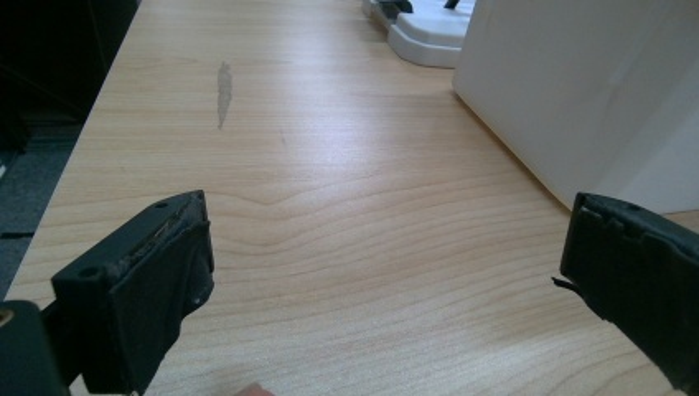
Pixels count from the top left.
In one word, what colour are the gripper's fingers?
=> Black
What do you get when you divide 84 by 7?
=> It equals 12
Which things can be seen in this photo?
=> There is a wood-grain table with a grey mark on it, a pair of gripper fingers, a large flat-sided white object, a smaller white object at the top and a dark floor.
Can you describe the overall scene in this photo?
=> The view looks down over a light wood-grain tabletop, with two black gripper fingers open at the lower left and right. A white flat-sided object stands on the right, and part of a smaller white object is visible at the top. Dark flooring shows beyond the table's left edge.
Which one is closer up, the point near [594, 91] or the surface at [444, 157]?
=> The point near [594, 91]
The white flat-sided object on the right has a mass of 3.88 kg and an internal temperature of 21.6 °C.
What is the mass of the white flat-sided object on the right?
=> Its mass is 3.88 kg.
